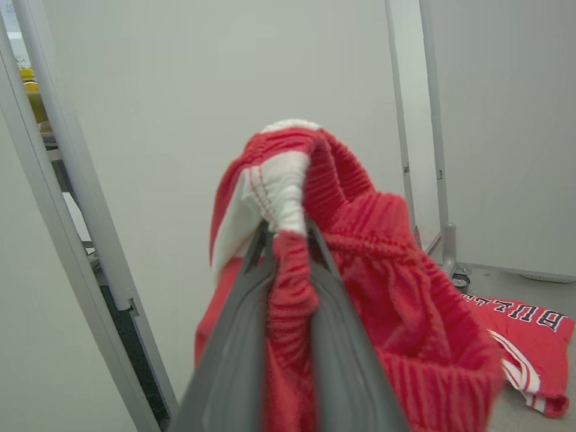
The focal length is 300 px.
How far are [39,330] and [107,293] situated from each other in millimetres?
97

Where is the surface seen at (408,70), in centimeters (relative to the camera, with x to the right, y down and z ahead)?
(42.2, -51.0, 99.5)

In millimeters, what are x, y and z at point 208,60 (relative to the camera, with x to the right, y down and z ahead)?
(-153, -300, 554)

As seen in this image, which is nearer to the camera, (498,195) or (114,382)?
(114,382)

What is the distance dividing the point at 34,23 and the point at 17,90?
9.9 cm

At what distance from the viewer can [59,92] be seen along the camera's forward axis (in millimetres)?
411

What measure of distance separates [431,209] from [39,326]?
121.4 cm

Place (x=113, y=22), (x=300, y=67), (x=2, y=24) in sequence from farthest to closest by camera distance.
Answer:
(x=300, y=67) > (x=113, y=22) > (x=2, y=24)

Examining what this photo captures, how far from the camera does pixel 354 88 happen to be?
84.9 centimetres

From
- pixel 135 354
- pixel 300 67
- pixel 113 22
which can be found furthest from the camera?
pixel 300 67

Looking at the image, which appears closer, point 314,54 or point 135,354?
point 135,354

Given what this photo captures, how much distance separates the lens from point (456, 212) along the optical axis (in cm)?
108.1

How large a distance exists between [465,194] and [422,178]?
160 millimetres

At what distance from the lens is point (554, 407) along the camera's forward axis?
1.028ft

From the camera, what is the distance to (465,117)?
92.9 centimetres

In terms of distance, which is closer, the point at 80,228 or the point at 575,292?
the point at 80,228

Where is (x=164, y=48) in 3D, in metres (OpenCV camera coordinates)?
(-0.216, -0.294, 0.500)

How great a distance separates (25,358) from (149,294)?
178 millimetres

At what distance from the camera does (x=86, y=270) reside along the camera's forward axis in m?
0.443

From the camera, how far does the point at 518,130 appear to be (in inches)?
33.91

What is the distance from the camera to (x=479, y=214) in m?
1.027

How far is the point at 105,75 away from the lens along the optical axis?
44.6 centimetres

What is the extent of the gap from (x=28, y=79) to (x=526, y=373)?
0.742 metres
